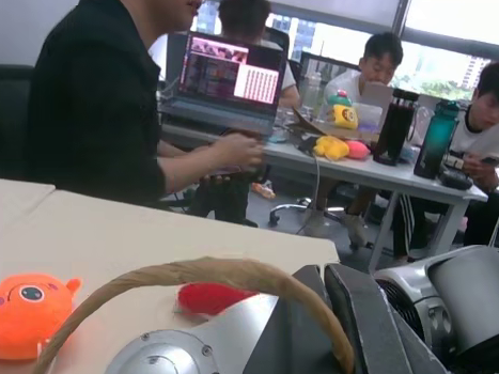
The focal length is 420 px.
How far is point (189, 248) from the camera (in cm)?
61.7
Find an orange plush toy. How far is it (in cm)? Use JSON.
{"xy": [6, 322], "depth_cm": 35.2}
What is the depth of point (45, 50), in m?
0.825
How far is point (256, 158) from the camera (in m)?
1.064
